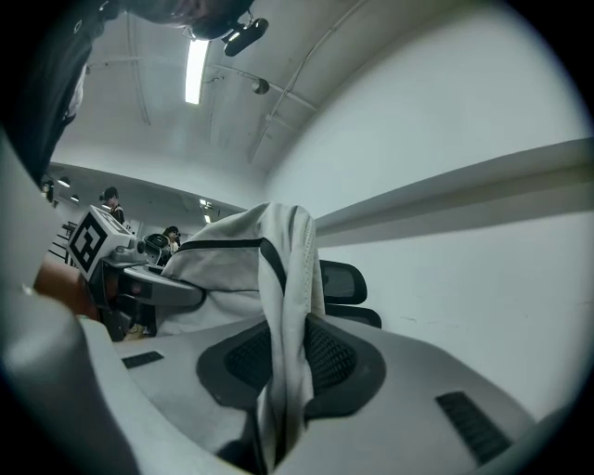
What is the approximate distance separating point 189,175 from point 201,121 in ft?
2.788

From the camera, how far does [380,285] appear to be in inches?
22.26

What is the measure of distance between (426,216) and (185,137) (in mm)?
3036

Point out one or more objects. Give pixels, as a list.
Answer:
- bag [278, 306]

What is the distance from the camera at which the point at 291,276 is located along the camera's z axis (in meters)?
0.104

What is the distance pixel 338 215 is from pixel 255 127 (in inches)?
75.46

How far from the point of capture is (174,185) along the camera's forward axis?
160.2 cm

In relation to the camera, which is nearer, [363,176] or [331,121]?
[363,176]

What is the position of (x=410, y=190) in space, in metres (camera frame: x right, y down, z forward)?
(0.426, -0.178, 0.427)

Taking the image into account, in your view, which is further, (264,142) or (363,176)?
(264,142)

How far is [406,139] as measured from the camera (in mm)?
391

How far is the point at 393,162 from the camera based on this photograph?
452mm

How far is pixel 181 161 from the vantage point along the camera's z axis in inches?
64.77

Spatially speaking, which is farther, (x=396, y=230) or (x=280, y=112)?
(x=280, y=112)

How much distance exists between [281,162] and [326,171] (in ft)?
3.997

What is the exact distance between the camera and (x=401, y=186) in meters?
0.424

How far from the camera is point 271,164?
7.673ft

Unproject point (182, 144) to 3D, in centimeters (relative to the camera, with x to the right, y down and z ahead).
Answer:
(-183.8, -150.4, 161.0)
